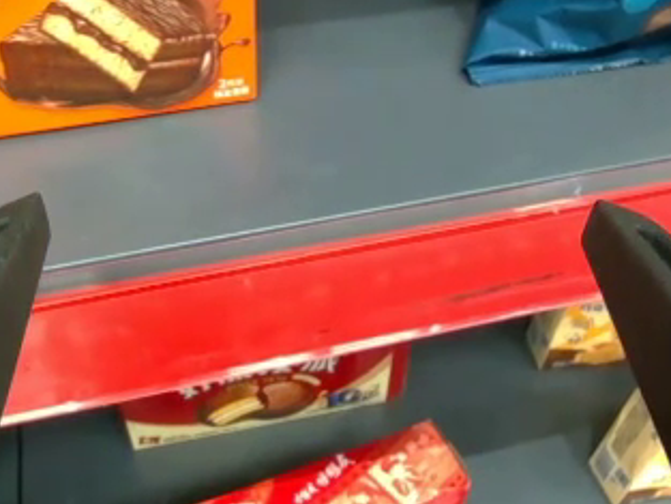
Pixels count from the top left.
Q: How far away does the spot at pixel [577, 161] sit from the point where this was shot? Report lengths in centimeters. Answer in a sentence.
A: Looking through the camera, the spot at pixel [577, 161] is about 26.9 cm away.
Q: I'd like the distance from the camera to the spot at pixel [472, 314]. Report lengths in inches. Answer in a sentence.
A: The range from the camera to the spot at pixel [472, 314] is 10.4 in.
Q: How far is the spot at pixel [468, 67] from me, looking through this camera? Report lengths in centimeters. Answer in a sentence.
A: The range from the camera to the spot at pixel [468, 67] is 31.0 cm.
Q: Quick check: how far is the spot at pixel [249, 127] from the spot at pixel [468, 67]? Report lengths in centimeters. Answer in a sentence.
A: Measured in 3D, the distance from the spot at pixel [249, 127] to the spot at pixel [468, 67] is 10.2 cm.
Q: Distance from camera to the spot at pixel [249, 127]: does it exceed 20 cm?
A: Yes.
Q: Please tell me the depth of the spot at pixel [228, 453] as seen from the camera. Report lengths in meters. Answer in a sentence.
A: The spot at pixel [228, 453] is at a depth of 0.640 m.
